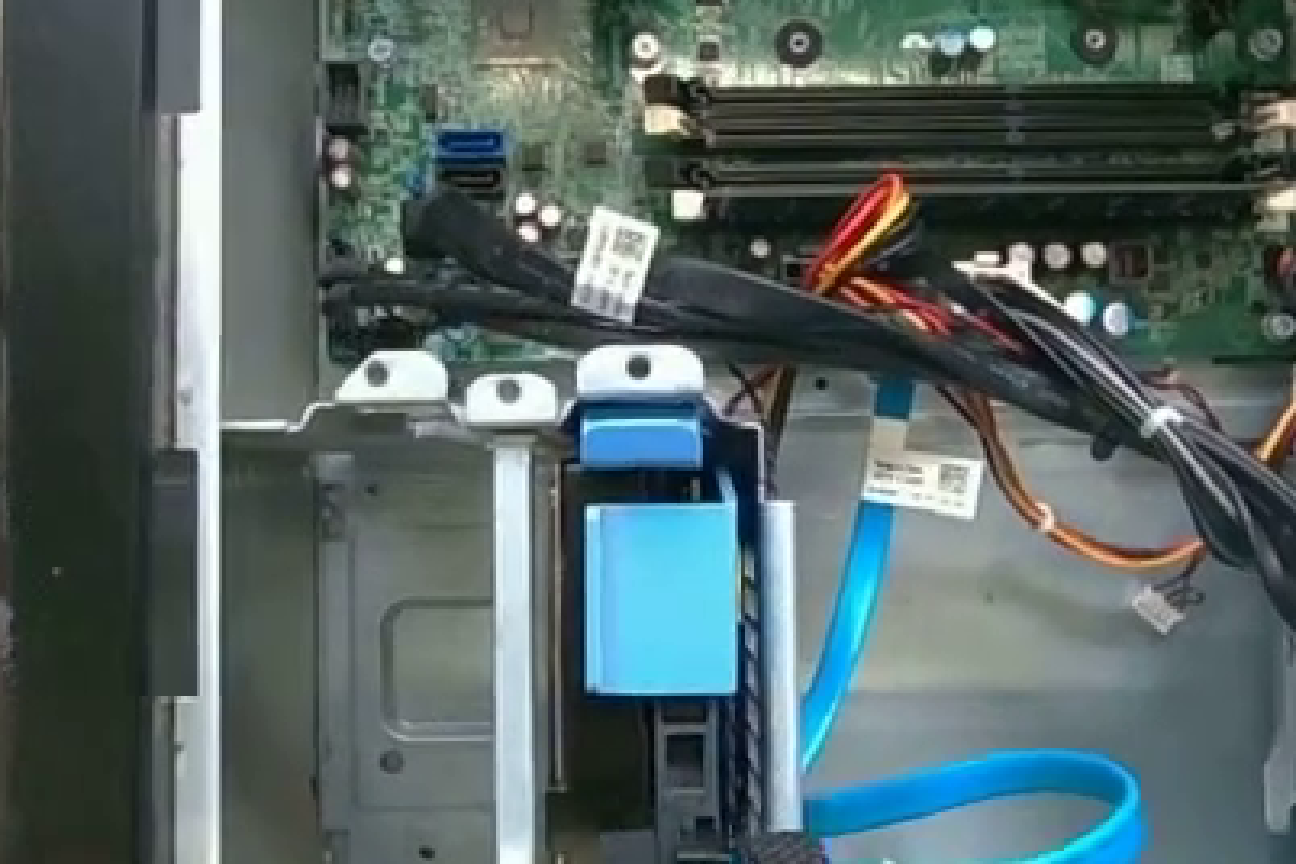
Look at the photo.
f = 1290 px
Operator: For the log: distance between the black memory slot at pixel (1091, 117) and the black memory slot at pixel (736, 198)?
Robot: Estimated: 94 mm.
